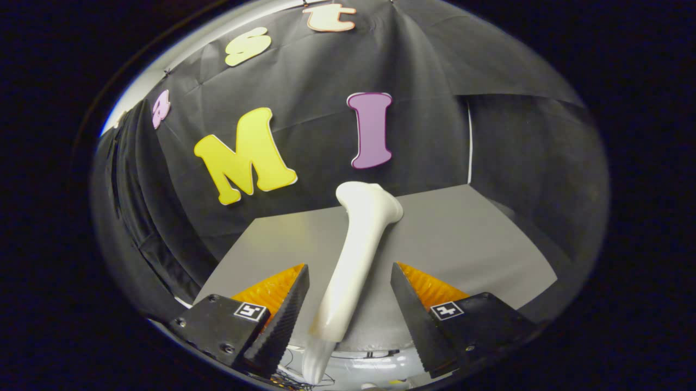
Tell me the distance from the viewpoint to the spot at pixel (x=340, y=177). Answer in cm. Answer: 56.7 centimetres
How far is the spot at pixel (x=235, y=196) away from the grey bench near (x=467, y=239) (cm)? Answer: 68.7 centimetres
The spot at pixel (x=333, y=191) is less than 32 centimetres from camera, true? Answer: no
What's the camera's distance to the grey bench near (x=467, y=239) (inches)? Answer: 6.7 inches
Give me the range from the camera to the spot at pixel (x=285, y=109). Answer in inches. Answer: 17.3 inches
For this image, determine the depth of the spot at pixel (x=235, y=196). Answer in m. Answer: 0.545 metres
